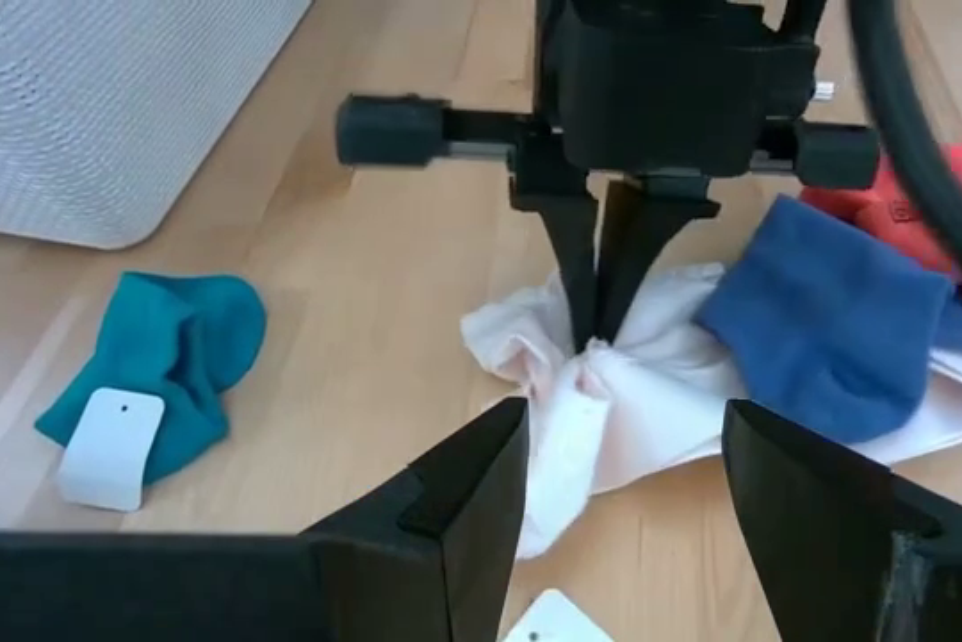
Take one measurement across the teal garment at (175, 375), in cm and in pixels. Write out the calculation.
Real span ~ 6.1 cm
Opposite edges: (100, 332), (220, 402)
Apparent span = sqrt((220 - 100)**2 + (402 - 332)**2) = 139 px
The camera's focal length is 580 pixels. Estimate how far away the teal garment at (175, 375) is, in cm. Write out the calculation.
Depth = focal length * real span / apparent span = 580 * 6.1 / 139 = 25.5 cm
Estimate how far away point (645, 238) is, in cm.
20.2
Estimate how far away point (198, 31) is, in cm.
32.4
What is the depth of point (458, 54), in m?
0.40
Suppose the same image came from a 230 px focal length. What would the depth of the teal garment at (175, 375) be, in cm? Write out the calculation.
Depth = focal length * real span / apparent span = 230 * 6.1 / 139 = 10.1 cm
